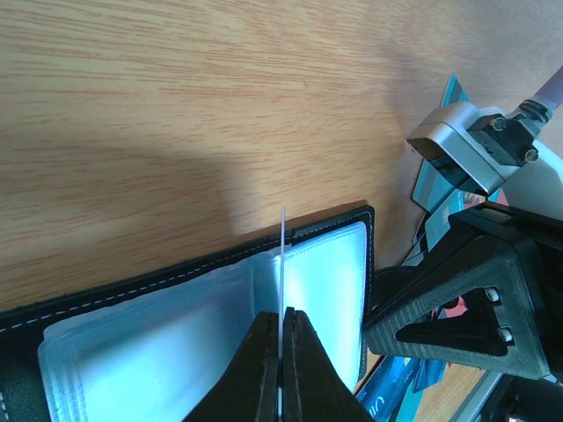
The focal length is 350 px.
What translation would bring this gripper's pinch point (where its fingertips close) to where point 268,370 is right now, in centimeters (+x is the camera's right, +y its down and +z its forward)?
(-0.3, -0.3, -2.9)

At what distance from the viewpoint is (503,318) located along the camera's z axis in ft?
0.509

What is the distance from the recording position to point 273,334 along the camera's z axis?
0.079 metres

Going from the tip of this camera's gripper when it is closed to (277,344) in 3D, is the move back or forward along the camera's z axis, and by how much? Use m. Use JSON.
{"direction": "back", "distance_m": 0.019}

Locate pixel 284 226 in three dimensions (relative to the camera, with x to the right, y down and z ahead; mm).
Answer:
(2, 7, 141)

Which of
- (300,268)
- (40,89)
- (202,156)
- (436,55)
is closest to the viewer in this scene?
(40,89)

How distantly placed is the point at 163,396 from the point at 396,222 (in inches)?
5.91

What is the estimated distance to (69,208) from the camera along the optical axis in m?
0.089

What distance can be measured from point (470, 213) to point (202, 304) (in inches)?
6.41

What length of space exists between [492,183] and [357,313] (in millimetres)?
88

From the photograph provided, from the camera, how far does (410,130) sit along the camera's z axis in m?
0.195

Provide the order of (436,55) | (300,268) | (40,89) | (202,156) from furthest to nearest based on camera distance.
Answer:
(436,55) → (300,268) → (202,156) → (40,89)

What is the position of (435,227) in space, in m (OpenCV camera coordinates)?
(0.105, 0.013, 0.230)

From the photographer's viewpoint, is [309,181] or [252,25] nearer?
[252,25]

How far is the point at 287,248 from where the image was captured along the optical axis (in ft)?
0.446

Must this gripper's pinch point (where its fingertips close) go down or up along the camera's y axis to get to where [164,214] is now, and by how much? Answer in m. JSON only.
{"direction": "up", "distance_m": 0.032}

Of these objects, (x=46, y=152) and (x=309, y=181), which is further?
(x=309, y=181)

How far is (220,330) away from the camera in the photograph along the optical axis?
117 mm

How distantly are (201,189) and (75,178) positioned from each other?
0.122 feet

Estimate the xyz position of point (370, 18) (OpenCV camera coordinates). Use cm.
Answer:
(4.2, -8.7, 15.6)

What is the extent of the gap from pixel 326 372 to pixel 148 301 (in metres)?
0.062

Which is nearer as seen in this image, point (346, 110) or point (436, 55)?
point (346, 110)

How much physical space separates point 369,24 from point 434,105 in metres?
0.078

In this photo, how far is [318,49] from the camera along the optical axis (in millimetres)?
138

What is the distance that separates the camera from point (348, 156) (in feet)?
0.532

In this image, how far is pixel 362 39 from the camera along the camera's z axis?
0.507 ft

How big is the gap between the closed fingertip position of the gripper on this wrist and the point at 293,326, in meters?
0.015
